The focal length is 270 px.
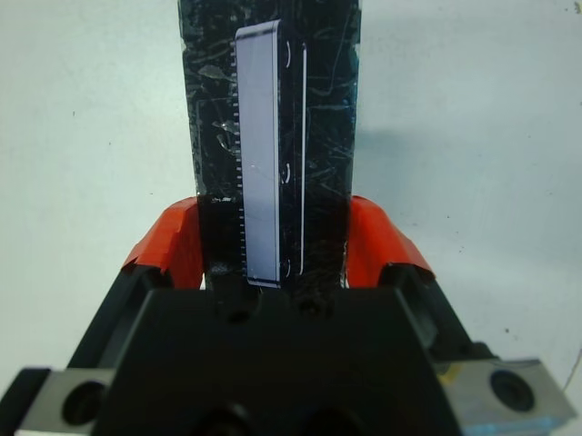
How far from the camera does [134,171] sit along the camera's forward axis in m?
0.21

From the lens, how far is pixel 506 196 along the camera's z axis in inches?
6.32

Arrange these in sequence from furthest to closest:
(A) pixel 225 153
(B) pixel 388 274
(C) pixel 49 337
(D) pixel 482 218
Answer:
(C) pixel 49 337 → (D) pixel 482 218 → (A) pixel 225 153 → (B) pixel 388 274

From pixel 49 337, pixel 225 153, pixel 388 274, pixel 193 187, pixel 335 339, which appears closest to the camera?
pixel 335 339

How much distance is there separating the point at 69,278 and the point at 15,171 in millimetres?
105

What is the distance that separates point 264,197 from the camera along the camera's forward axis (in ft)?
0.34

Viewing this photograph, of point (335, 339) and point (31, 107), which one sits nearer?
point (335, 339)

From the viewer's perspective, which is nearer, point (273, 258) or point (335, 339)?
point (335, 339)

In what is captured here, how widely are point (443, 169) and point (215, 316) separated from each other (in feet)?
0.55

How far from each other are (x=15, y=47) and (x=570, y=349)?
468mm

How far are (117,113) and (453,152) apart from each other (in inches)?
9.24

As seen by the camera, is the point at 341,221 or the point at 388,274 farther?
the point at 341,221

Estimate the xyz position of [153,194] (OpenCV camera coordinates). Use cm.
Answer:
(-9.2, -2.6, 20.9)

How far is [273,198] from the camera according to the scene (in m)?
0.10

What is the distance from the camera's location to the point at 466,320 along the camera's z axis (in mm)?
173

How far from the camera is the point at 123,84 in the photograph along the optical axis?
0.20 m

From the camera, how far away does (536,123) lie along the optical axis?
0.503 ft

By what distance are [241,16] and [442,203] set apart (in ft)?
0.49

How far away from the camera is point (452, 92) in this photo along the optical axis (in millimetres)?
161

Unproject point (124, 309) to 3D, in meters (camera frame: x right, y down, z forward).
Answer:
(-0.037, 0.020, 0.068)

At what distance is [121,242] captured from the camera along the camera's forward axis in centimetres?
21.9

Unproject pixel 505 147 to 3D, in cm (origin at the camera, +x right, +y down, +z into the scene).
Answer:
(13.5, -4.7, 15.8)

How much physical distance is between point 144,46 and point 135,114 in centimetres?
4.8
